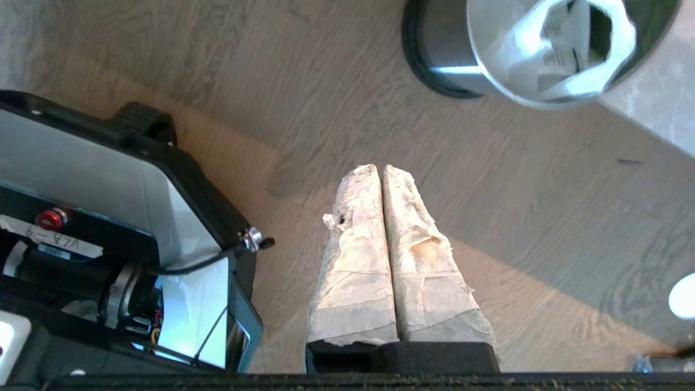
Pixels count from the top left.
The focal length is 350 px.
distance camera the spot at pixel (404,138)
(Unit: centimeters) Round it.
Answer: 67 cm
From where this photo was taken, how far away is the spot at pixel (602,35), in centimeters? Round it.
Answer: 36 cm
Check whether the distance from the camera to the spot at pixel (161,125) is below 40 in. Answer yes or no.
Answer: yes
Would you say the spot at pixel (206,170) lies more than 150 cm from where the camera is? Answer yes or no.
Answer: no
